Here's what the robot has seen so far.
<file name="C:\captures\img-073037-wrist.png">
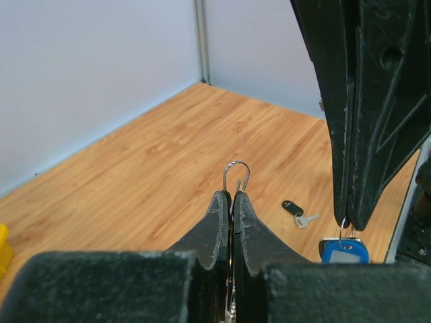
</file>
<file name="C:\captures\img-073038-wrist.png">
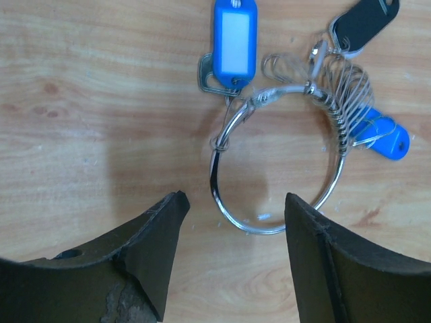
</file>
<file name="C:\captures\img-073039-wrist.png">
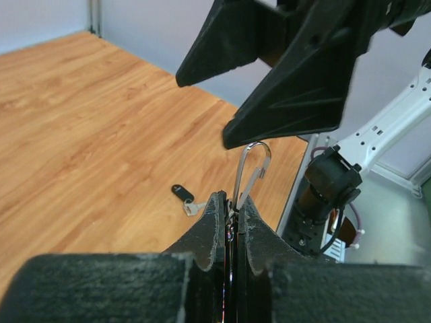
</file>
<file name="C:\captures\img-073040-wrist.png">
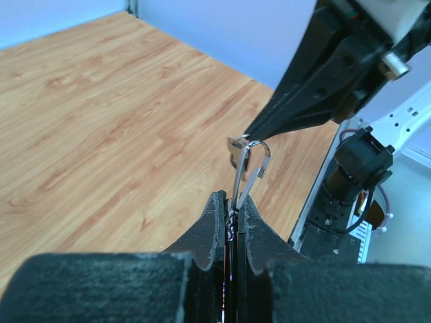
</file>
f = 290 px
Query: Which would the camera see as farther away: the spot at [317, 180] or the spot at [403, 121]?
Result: the spot at [317, 180]
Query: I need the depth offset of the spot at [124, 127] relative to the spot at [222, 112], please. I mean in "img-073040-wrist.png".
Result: -3.6 inches
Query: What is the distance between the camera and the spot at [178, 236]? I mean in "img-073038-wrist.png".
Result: 6.2 inches
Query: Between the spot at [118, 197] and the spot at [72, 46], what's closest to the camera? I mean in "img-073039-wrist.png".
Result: the spot at [118, 197]
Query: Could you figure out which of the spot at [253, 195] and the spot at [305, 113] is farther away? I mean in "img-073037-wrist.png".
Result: the spot at [305, 113]
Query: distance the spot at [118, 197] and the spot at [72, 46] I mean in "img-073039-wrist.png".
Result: 20.0 inches
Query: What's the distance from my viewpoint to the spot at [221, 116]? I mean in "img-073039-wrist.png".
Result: 28.7 inches
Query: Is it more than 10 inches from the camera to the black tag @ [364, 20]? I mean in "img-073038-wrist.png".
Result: no
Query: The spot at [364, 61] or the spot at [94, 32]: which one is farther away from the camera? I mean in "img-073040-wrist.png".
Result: the spot at [94, 32]
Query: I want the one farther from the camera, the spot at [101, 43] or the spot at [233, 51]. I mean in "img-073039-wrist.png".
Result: the spot at [101, 43]
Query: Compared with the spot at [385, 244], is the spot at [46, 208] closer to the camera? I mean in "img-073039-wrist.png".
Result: yes
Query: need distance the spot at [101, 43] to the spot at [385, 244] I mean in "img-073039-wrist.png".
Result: 34.2 inches
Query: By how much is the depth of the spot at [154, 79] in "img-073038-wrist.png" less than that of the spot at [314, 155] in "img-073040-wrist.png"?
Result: 19.2 inches
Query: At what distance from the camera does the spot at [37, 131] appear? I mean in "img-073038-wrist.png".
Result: 5.4 inches
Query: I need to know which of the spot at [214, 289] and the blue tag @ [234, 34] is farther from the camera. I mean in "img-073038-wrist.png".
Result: the spot at [214, 289]
